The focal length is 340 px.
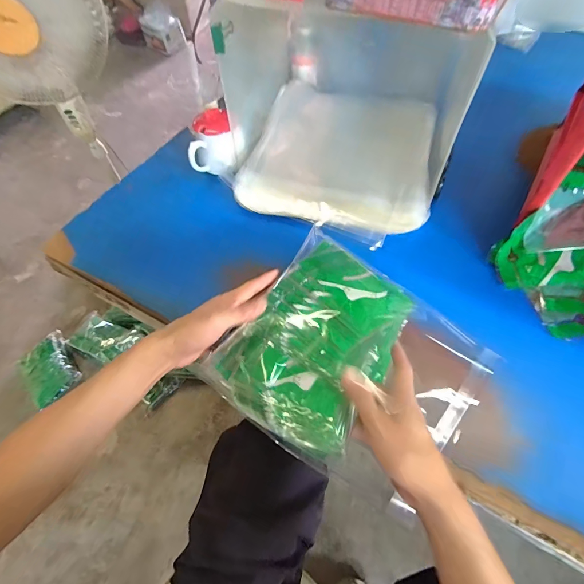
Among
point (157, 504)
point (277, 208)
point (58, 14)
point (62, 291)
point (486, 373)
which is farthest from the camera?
point (62, 291)

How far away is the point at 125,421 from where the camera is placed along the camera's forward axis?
1.095m

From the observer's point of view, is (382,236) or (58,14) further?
(58,14)

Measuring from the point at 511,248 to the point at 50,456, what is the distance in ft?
2.147

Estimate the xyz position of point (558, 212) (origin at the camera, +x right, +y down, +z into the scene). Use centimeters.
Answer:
(42.1, -12.6, 53.3)

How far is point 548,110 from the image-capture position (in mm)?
718

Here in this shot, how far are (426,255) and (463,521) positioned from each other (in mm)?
372

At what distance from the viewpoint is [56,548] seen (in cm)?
95.6

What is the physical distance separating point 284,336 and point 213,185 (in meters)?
0.380

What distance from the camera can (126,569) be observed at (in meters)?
0.932

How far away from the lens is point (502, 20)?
0.923m

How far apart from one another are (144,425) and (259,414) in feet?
2.998

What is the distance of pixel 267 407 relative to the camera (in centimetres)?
37.0

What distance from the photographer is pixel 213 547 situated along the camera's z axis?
440 millimetres

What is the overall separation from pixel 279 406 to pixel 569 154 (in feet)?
1.542

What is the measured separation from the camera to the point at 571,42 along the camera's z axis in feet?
2.827

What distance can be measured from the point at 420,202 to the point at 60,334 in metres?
1.354

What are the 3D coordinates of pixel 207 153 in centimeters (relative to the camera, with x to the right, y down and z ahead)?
(-15.7, -25.7, 62.5)

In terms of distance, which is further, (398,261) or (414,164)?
(414,164)

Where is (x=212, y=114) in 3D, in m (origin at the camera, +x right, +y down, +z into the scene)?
(-0.143, -0.320, 0.608)

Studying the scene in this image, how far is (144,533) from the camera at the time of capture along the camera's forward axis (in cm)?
99.0

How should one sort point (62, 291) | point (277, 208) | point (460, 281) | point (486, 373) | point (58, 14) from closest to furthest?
1. point (486, 373)
2. point (460, 281)
3. point (277, 208)
4. point (58, 14)
5. point (62, 291)
